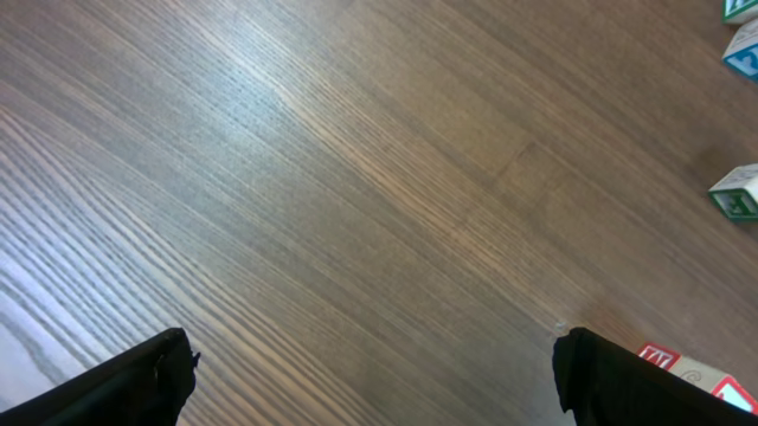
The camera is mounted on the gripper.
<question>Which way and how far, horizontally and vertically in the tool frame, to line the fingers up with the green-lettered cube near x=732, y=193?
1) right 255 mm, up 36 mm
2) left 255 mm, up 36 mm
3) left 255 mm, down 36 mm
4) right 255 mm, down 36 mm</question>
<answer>4</answer>
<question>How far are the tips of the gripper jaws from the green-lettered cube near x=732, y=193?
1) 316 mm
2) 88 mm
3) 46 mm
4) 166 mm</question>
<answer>1</answer>
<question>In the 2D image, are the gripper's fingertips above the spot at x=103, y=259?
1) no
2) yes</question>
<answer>1</answer>
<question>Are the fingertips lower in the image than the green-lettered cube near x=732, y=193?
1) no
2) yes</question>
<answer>2</answer>
